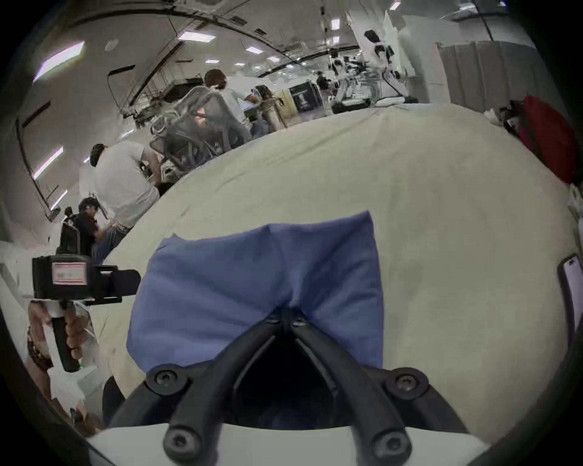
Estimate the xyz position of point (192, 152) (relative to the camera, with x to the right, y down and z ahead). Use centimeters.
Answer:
(-99.1, -81.1, 143.0)

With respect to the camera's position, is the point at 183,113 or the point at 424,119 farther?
the point at 183,113

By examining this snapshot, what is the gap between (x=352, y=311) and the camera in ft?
0.333

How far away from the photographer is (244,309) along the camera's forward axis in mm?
123

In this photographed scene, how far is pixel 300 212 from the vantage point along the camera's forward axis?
0.214m

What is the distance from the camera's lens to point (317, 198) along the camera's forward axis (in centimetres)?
22.4

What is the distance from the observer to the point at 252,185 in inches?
13.74

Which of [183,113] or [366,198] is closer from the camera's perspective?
[366,198]

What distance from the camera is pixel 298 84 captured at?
5234mm

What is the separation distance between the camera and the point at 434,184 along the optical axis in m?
0.162

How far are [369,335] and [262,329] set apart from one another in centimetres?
6.5

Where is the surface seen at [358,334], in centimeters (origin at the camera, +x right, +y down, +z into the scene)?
(4.2, 6.3, 9.0)

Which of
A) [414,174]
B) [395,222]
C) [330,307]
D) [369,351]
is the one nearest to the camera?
[369,351]

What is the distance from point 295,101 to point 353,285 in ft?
25.610

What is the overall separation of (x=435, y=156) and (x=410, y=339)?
0.282 metres

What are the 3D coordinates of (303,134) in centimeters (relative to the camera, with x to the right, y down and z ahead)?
(4.4, -35.6, 55.7)

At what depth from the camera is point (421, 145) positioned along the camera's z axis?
0.238 metres

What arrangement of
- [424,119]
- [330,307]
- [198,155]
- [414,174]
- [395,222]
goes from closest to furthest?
[330,307], [395,222], [414,174], [424,119], [198,155]

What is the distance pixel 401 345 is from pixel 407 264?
0.063 m

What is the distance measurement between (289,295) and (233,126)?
1464mm

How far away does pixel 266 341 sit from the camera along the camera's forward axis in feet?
0.236

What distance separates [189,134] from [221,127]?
0.303m

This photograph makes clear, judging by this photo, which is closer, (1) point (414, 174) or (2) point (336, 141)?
(1) point (414, 174)
